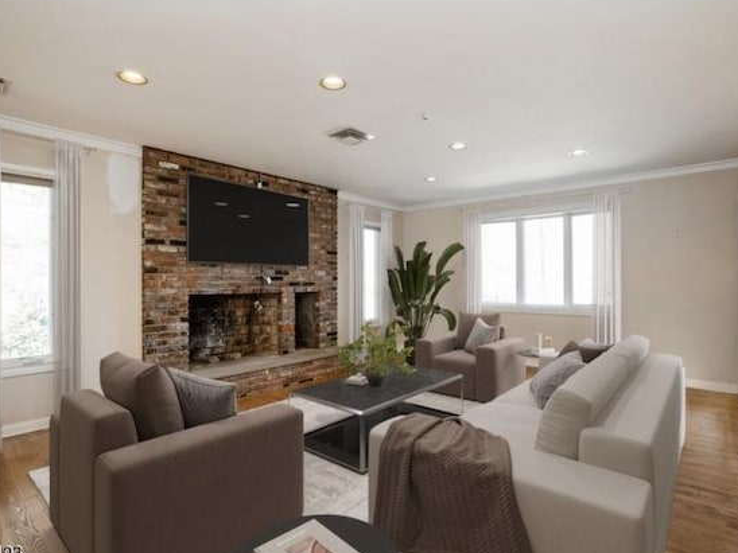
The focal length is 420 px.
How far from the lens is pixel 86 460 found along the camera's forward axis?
1.67 metres

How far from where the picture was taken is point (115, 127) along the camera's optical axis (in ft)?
11.3

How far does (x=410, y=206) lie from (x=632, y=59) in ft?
15.4

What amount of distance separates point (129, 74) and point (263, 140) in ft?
4.29

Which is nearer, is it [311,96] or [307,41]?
[307,41]

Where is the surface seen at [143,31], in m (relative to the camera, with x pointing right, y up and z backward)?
(-1.13, 1.23, -2.12)

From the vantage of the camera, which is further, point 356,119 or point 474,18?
point 356,119

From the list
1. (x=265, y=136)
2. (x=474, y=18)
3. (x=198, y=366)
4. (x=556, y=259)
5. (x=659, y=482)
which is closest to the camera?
(x=659, y=482)

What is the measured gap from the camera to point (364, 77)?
2559mm

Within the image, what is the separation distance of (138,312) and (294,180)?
7.70 ft

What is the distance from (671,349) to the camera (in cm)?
464

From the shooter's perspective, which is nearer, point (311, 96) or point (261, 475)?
point (261, 475)

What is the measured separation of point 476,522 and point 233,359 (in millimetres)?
3987

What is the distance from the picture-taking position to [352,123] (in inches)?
130

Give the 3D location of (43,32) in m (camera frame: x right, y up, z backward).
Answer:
(-1.64, 1.23, -2.15)

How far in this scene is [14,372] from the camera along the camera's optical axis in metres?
3.41

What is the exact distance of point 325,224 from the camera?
5666mm

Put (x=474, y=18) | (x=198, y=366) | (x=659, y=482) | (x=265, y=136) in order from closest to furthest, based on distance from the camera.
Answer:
(x=659, y=482), (x=474, y=18), (x=265, y=136), (x=198, y=366)

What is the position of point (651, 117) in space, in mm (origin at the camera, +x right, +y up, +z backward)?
(2168, 1220, -3128)

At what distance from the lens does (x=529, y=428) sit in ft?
7.29

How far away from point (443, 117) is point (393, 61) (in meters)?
0.93

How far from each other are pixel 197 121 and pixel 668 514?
155 inches

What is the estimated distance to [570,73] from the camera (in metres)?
2.47
